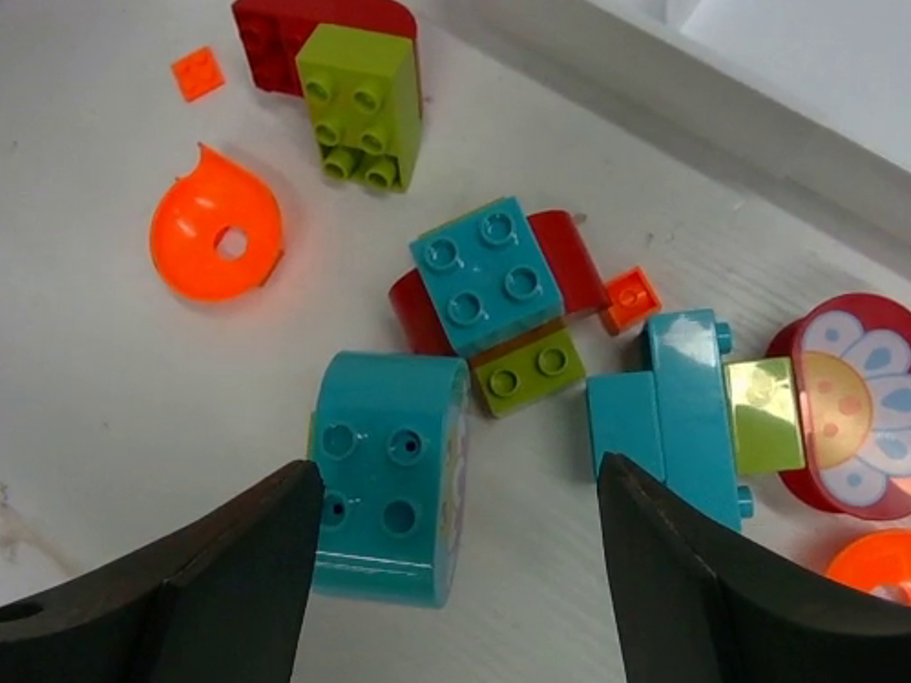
In the pointing direction, the distance still to close between the jaws and the red lego at column 555, row 229 is 3.5 inches.
Straight-line range from the fingertips to the yellow-green lego at column 360, row 81: 5.2 inches.
Seen from the wrist camera, the green brick at column 762, row 388 is offset from the fingertips by 3.3 inches to the right.
Horizontally, the red lego at column 555, row 229 is offset from the gripper to the right.
